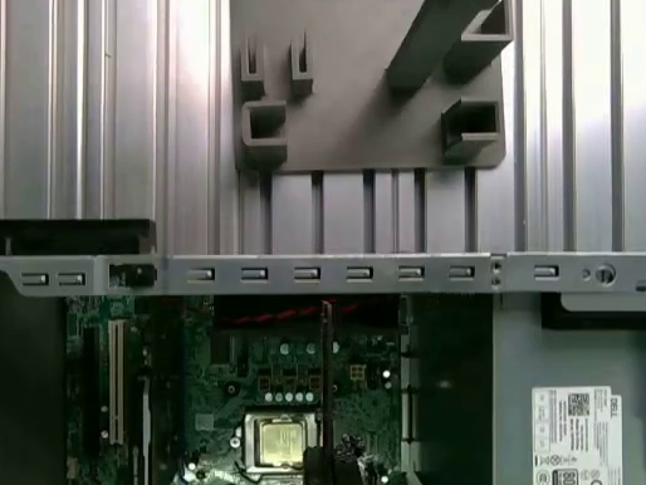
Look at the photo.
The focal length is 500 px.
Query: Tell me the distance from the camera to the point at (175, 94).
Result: around 0.378 meters
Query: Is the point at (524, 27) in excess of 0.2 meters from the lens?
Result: yes
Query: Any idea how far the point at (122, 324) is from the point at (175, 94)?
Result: around 0.176 meters
